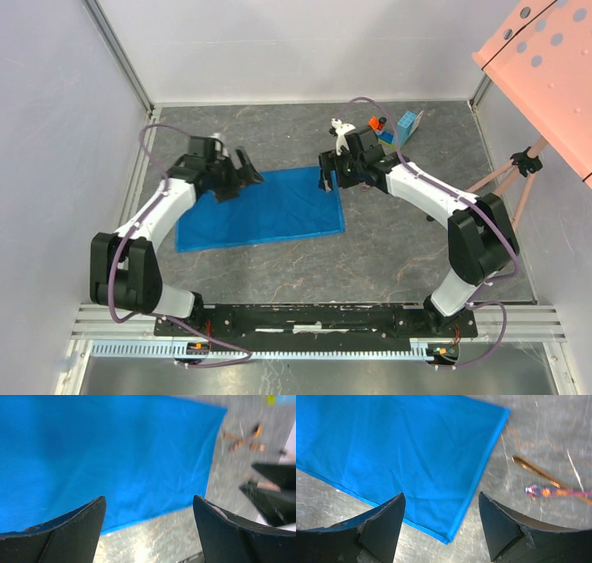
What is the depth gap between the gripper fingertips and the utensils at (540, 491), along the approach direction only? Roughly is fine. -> 0.04 m
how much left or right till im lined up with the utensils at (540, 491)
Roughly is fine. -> 0.14 m right
